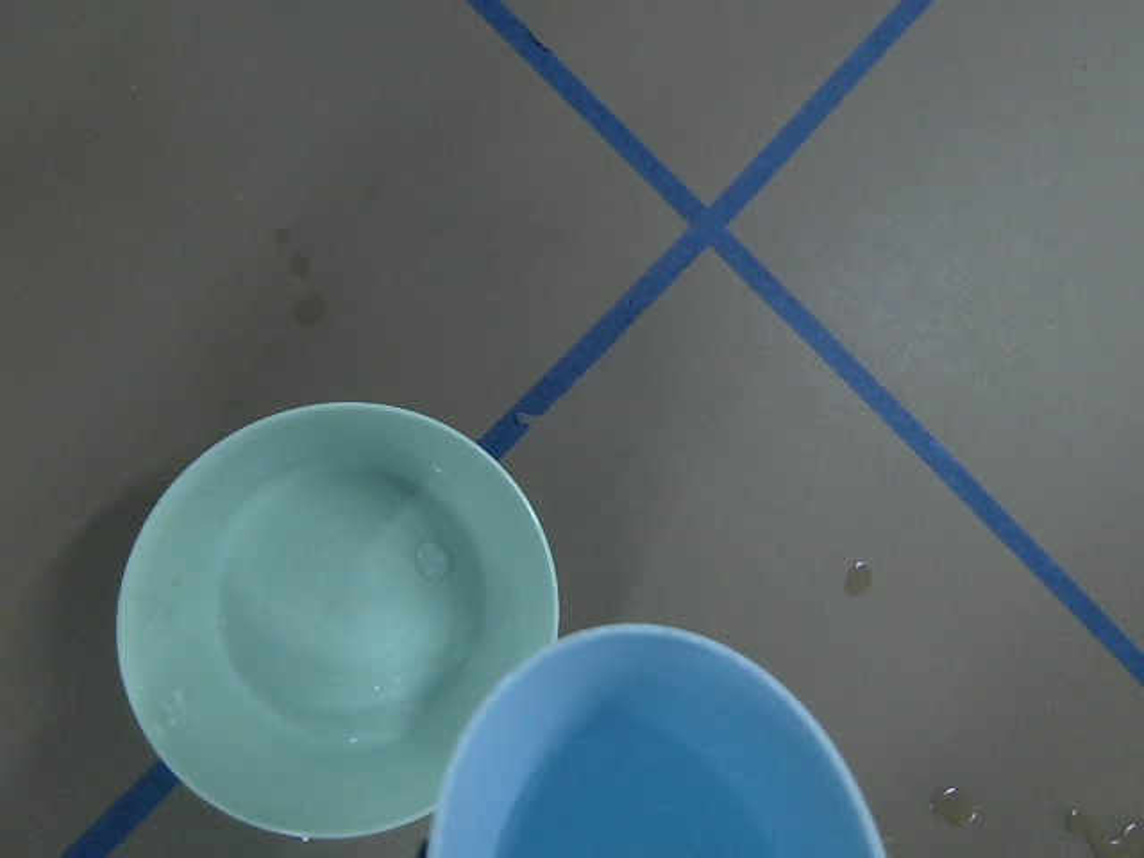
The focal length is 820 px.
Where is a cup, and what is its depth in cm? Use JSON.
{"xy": [340, 576], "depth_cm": 27.1}
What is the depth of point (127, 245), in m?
0.27
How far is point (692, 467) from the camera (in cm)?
30.3
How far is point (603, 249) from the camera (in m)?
0.31
